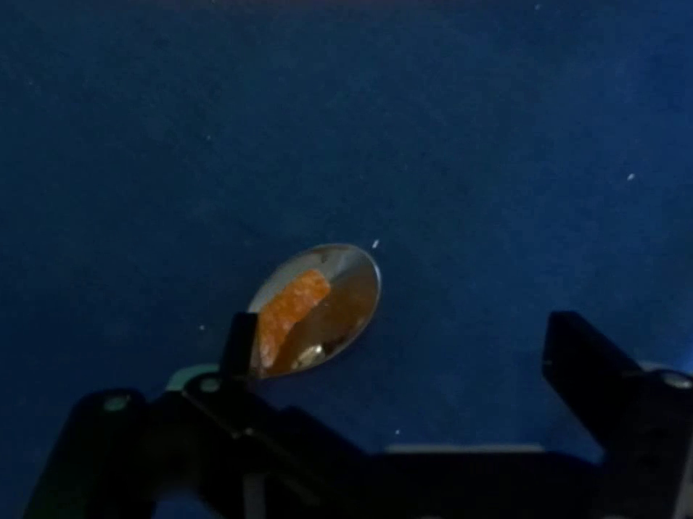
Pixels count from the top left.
Along the viewing direction, how far away is pixel 166,440? Use inches.
4.3 in
Could you estimate how far pixel 548,69 is from the camera? Use inches.
7.3 in
If I'm looking through this camera, how far away is pixel 117,393? Use inches.
4.1 in
